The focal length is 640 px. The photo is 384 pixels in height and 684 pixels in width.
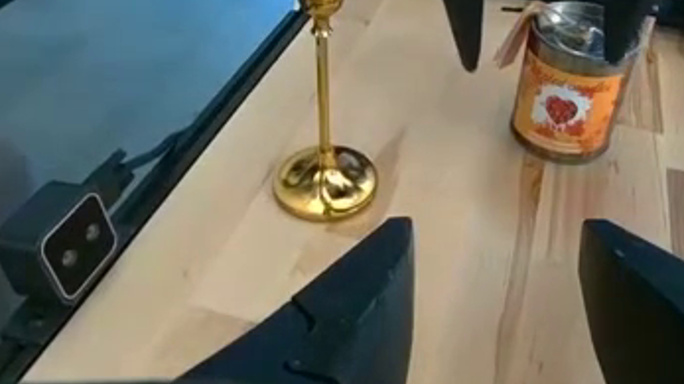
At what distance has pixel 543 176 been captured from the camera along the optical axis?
1.419ft

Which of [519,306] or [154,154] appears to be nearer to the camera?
[519,306]

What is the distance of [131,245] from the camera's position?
0.40 m

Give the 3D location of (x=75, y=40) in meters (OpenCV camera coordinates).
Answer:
(-0.796, -0.467, 2.050)

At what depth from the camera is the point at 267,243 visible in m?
0.40

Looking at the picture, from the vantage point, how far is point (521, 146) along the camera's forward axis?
455 mm

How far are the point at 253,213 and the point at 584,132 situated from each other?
226 millimetres

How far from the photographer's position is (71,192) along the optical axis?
0.35 metres

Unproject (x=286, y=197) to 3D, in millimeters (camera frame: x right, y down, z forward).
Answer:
(-33, 3, 414)

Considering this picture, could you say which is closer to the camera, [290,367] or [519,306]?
[290,367]

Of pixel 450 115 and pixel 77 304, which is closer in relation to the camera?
pixel 77 304

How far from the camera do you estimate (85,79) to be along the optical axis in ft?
6.28

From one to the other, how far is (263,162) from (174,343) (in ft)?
0.46

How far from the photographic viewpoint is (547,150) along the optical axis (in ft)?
1.44

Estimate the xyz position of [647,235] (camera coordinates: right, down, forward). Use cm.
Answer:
(19.8, 2.9, 39.2)

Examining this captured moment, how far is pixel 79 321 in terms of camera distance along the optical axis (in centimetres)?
36.2

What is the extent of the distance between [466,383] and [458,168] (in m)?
0.16

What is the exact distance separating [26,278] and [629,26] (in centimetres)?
32.8

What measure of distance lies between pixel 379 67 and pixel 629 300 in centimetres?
46.3

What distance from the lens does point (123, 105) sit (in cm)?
181.7

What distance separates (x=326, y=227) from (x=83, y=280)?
0.434ft

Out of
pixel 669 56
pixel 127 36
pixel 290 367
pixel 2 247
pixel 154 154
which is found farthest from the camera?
pixel 127 36

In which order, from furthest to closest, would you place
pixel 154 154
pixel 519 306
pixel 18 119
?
pixel 18 119 > pixel 154 154 > pixel 519 306
